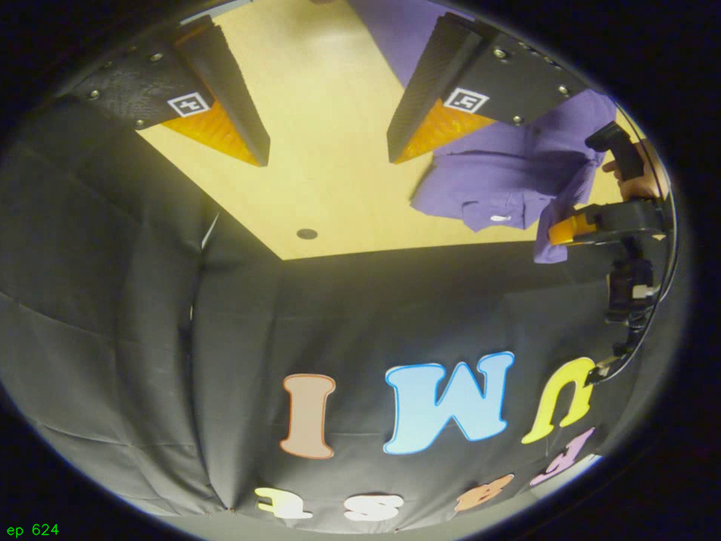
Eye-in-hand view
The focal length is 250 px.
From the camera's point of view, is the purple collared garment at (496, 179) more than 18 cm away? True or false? True
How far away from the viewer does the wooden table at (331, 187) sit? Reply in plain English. The photo places the wooden table at (331, 187) at a depth of 41.1 cm.
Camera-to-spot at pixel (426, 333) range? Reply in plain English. The spot at pixel (426, 333) has a depth from the camera of 55.4 cm.
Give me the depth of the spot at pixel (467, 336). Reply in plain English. From the lens, the spot at pixel (467, 336) is about 53.3 cm away.
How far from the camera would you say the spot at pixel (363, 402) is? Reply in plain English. From the viewpoint of this photo, the spot at pixel (363, 402) is 50.5 cm away.
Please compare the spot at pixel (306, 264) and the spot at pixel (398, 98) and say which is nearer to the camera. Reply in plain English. Checking the spot at pixel (306, 264) against the spot at pixel (398, 98), the one with less depth is the spot at pixel (398, 98).
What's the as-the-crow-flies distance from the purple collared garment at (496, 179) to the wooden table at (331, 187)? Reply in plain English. The direct distance between the purple collared garment at (496, 179) and the wooden table at (331, 187) works out to 31.4 cm.
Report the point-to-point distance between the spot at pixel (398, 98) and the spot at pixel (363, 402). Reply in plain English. The real-world distance between the spot at pixel (398, 98) and the spot at pixel (363, 402) is approximately 66.8 cm.
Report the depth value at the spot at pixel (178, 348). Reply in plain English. The camera is separated from the spot at pixel (178, 348) by 49.1 cm.
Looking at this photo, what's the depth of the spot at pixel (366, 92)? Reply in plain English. From the lens, the spot at pixel (366, 92) is about 22.1 cm away.
